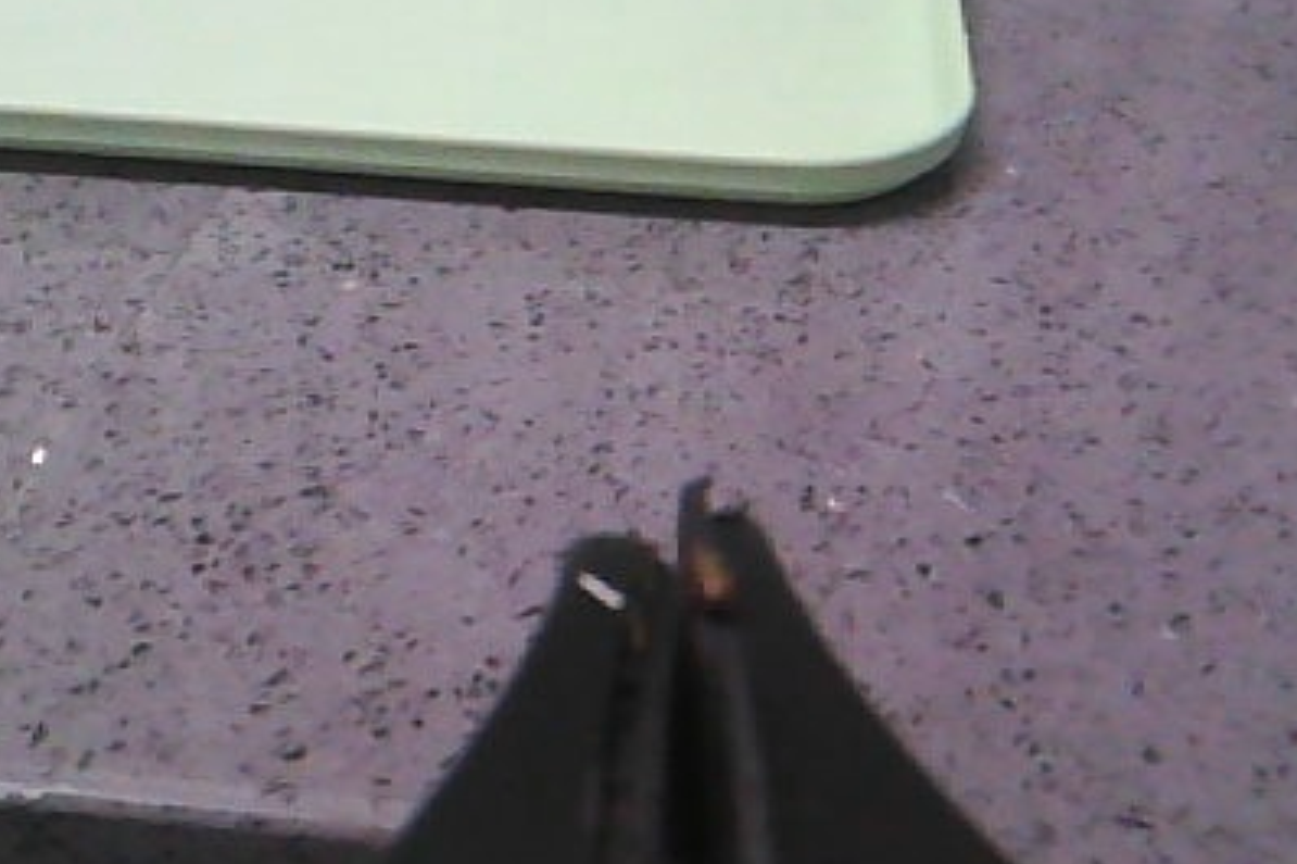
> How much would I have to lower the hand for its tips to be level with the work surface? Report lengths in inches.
2.5 inches
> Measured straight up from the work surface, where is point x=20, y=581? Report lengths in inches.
0.0 inches
